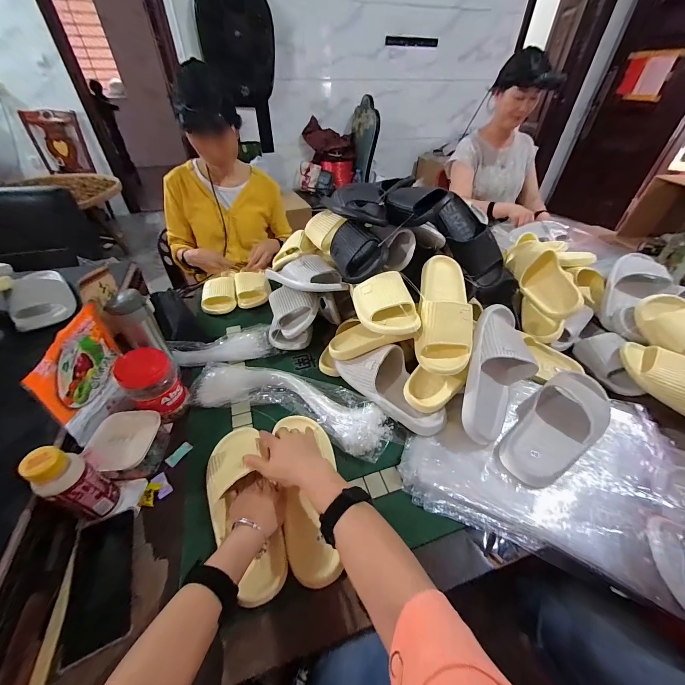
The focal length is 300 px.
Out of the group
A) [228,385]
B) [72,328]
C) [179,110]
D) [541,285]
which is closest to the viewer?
[72,328]

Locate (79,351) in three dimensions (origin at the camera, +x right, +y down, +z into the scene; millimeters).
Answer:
(-430, 15, 485)

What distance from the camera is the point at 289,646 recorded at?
365mm

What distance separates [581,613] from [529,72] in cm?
158.7

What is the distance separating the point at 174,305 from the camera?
2.695ft

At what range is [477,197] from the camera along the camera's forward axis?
1334mm

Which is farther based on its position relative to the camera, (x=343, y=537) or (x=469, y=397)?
(x=469, y=397)

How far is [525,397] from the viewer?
1.973ft

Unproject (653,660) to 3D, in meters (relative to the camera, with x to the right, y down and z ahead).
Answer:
(0.414, 0.423, 0.395)

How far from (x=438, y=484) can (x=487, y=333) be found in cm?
29.3

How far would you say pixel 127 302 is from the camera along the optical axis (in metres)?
0.546

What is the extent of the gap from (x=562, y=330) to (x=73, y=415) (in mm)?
982

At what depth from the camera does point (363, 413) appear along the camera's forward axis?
21.60 inches

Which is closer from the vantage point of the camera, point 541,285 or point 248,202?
point 541,285

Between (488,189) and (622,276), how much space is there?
28.99 inches

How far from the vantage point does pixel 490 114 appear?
1275 mm

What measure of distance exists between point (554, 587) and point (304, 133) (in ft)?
9.082

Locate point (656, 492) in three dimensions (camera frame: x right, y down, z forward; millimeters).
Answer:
(470, 225, 445)

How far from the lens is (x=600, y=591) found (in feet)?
1.440

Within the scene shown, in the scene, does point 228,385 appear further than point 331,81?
No

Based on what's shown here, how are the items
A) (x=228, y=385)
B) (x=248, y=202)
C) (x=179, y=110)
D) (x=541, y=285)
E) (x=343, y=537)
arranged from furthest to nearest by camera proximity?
(x=248, y=202), (x=179, y=110), (x=541, y=285), (x=228, y=385), (x=343, y=537)

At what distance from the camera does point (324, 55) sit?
2.086 metres

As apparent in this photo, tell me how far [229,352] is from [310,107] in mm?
2326
